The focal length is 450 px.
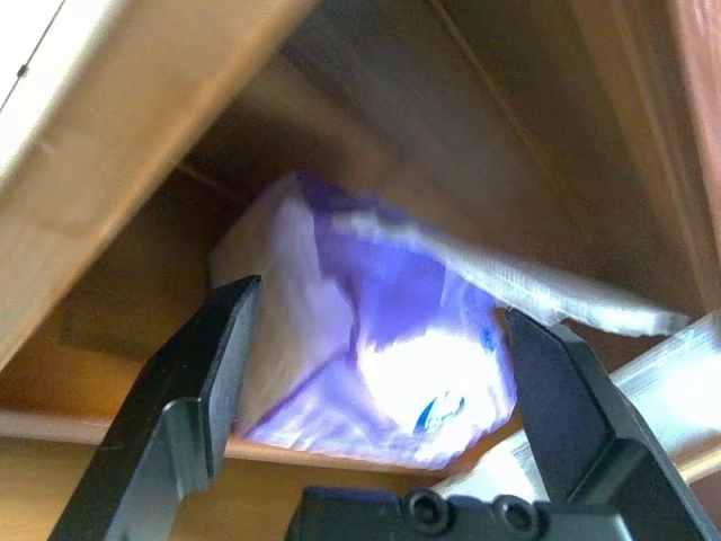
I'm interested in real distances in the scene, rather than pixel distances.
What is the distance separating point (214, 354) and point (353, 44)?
0.200 metres

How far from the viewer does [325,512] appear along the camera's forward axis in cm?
6.0

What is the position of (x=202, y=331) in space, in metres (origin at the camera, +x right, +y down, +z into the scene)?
(-0.030, 0.011, 0.084)

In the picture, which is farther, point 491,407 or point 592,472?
point 491,407

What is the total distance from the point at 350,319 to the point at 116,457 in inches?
3.16

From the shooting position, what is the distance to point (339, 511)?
0.199ft

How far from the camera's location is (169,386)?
0.236 ft

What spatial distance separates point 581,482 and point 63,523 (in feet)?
0.271

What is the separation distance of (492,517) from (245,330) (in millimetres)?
58

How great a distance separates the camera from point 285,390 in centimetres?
13.6

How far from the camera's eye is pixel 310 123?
24.5cm

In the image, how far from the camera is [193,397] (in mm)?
71

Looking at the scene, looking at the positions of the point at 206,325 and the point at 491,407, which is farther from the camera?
the point at 491,407

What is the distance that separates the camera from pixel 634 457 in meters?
0.073

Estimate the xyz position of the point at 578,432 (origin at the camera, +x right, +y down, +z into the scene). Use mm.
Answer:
(41, 30, 82)

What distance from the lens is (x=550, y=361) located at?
96 mm

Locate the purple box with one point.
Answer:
(383, 338)

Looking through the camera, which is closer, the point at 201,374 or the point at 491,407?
the point at 201,374
